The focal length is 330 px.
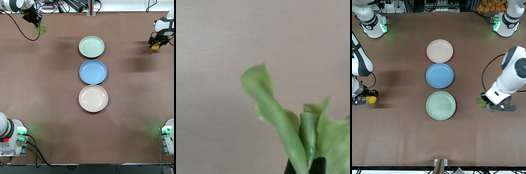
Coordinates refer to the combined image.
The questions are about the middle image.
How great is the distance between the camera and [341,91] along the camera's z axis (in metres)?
0.362

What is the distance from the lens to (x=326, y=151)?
154 millimetres

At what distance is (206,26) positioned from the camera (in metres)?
0.371

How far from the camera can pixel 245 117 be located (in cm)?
37.9

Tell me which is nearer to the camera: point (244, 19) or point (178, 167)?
point (244, 19)

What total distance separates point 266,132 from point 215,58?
0.327ft

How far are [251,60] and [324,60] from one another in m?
0.081

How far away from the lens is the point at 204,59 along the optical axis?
0.376 metres

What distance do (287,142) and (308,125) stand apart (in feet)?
0.042

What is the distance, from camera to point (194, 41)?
1.229 ft

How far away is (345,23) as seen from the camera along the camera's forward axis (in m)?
0.351

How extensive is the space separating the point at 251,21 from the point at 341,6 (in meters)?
0.100

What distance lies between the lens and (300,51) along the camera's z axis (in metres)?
0.361

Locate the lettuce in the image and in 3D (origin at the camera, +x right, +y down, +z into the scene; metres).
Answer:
(346, 146), at (0.039, 0.028, 0.151)

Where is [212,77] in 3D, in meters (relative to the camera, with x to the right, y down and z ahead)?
(-0.053, -0.011, 0.378)

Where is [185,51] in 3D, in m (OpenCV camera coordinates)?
(-0.082, -0.040, 0.377)
